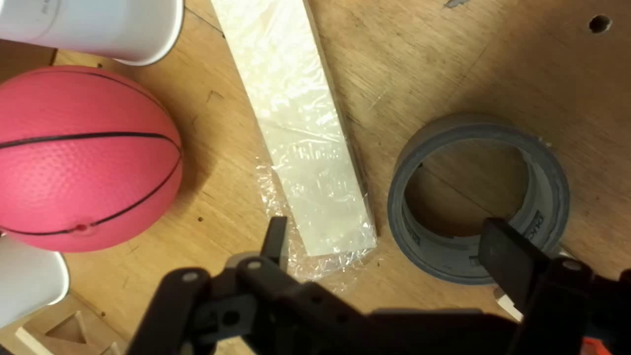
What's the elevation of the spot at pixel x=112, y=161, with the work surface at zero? 8.3 cm
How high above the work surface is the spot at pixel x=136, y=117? 6.1 cm
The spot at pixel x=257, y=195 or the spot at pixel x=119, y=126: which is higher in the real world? the spot at pixel x=119, y=126
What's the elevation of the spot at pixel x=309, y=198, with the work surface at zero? 1.8 cm
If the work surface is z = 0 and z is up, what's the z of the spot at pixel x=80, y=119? 8.7 cm
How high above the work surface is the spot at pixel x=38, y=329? 4.5 cm
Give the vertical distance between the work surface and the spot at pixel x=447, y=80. 0.0 cm
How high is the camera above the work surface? 24.2 cm
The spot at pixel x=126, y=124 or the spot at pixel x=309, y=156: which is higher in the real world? the spot at pixel x=126, y=124
